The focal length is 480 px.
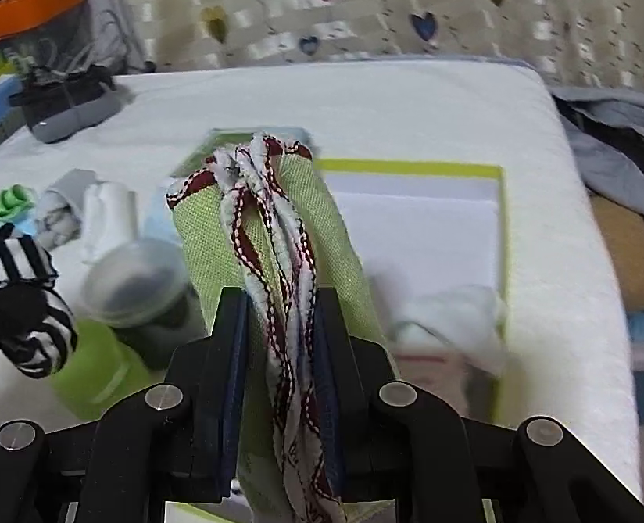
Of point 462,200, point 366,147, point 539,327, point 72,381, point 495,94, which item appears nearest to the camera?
point 72,381

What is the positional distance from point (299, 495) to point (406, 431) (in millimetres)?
48

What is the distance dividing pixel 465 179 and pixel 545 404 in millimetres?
185

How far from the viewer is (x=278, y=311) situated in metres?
0.12

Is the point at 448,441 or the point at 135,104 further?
the point at 135,104

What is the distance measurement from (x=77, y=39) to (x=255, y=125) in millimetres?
664

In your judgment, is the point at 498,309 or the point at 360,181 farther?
the point at 360,181

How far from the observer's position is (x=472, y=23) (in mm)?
695

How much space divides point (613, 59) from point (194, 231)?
0.88 meters

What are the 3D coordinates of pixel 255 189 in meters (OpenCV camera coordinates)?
(-0.017, -0.018, 0.122)

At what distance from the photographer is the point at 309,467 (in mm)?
108

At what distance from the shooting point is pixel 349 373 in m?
0.09

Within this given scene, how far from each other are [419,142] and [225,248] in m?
0.36

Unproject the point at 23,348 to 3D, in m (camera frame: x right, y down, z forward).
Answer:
(-0.109, 0.037, 0.153)

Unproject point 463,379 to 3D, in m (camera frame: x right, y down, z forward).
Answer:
(0.062, 0.053, 0.203)

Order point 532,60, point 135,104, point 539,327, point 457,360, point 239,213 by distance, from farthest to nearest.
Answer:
point 532,60 > point 135,104 > point 539,327 > point 457,360 > point 239,213

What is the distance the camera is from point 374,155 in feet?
1.44

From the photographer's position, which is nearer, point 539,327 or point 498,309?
point 498,309

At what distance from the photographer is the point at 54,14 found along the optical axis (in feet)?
2.52

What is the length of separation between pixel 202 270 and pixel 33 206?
1.249ft

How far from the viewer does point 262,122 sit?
1.711ft

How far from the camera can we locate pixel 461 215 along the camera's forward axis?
0.36 meters

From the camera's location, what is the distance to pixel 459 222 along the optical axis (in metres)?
0.36
